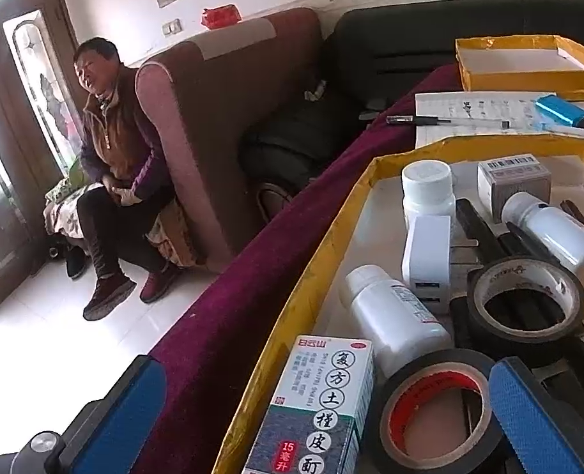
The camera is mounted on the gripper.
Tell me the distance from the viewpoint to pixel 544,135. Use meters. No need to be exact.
approximately 0.25 meters
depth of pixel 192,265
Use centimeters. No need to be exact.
approximately 157 centimeters
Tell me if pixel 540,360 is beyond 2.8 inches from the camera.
yes
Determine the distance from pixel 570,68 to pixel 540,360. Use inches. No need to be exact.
approximately 24 inches
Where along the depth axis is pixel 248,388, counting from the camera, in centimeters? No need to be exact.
approximately 15 centimeters
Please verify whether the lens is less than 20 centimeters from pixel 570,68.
no
